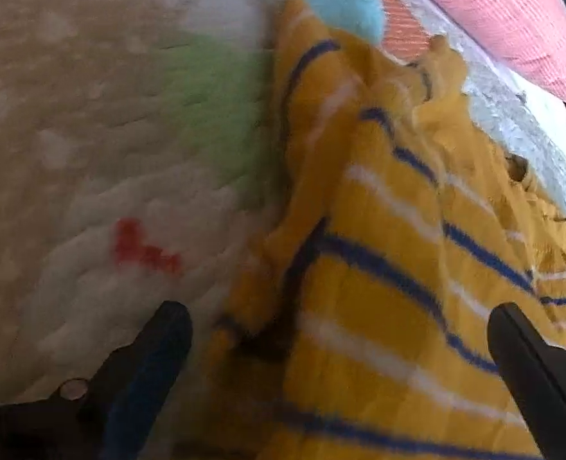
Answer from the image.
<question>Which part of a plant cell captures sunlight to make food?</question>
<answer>The chloroplast</answer>
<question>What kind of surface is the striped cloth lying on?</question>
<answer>A patterned, quilted fabric</answer>
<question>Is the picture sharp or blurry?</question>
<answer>Rather blurry</answer>
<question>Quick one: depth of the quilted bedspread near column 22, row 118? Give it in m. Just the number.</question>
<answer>0.104</answer>
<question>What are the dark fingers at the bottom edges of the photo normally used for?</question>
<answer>Gripping and picking things up</answer>
